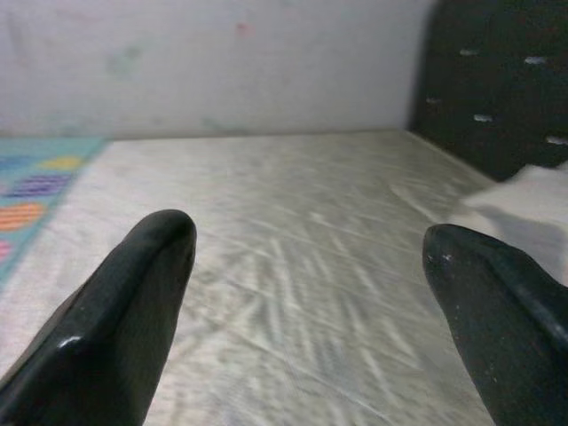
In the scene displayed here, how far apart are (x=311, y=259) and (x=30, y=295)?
50.6cm

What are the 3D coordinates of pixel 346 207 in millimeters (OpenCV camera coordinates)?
(152, -12, 932)

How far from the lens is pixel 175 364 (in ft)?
1.67

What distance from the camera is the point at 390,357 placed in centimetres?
53.0

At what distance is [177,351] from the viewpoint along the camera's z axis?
0.53 metres

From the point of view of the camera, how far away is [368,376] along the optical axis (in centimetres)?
50.1

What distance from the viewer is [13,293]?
627 mm

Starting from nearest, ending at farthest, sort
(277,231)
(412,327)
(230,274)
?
(412,327), (230,274), (277,231)

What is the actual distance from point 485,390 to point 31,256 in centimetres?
84.9

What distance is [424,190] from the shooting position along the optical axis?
103.6 centimetres

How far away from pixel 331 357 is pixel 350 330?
62mm

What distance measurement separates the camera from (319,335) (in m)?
0.56

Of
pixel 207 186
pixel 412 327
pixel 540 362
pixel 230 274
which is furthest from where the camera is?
pixel 207 186

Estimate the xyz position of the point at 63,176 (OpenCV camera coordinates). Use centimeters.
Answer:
(-64.2, -10.2, 103.4)

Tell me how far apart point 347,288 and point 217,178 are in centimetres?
55.3

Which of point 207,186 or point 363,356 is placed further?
point 207,186

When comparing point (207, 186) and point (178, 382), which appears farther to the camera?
point (207, 186)

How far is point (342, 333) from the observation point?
566 millimetres

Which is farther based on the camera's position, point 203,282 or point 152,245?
point 203,282

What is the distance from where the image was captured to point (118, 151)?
122.1cm

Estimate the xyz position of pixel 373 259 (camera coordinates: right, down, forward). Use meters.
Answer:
(0.175, 0.098, 0.741)

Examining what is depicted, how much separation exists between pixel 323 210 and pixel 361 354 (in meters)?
0.44

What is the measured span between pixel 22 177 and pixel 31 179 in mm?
27
